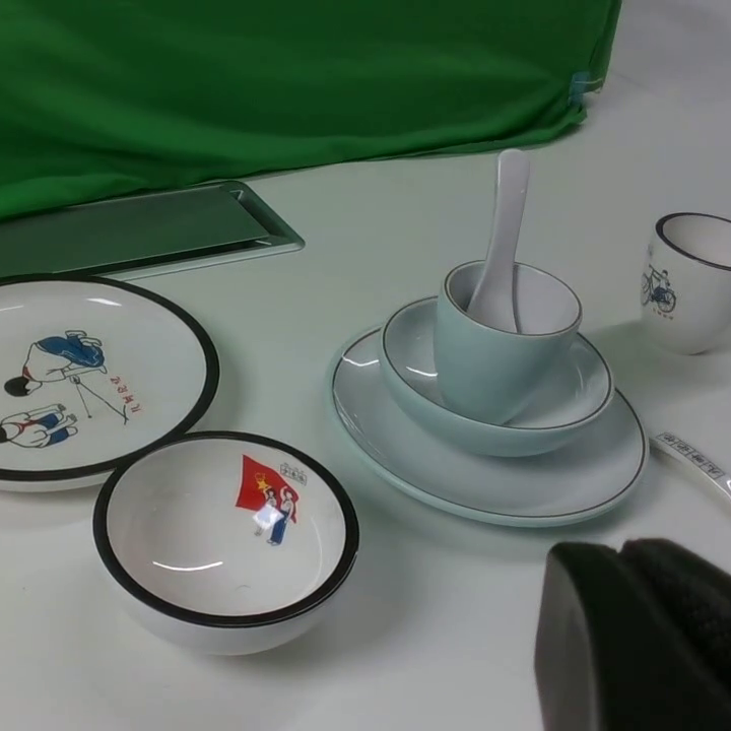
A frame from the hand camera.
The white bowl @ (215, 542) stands 2.2 inches high.
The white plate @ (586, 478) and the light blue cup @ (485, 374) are 3.3 inches apart.
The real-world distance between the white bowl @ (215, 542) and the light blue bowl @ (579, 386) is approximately 8.9 inches.
